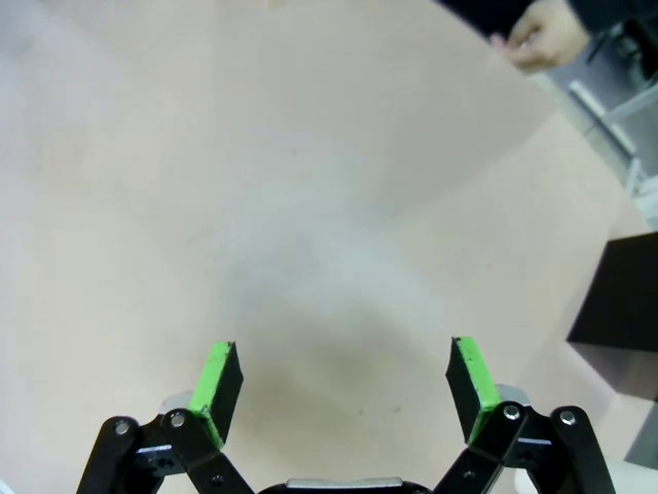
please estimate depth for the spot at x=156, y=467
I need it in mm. The spot at x=156, y=467 appears at a camera distance of 85 mm.
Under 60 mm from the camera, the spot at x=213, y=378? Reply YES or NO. NO.
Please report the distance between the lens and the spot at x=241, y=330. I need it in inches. Seen from the camera, the spot at x=241, y=330 lies at a depth of 9.6 in.
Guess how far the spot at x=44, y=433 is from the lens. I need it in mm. The camera is separated from the spot at x=44, y=433 by 213 mm.
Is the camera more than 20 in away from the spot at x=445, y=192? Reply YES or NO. NO.
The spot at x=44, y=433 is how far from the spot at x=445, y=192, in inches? The distance from the spot at x=445, y=192 to the spot at x=44, y=433 is 14.7 in.
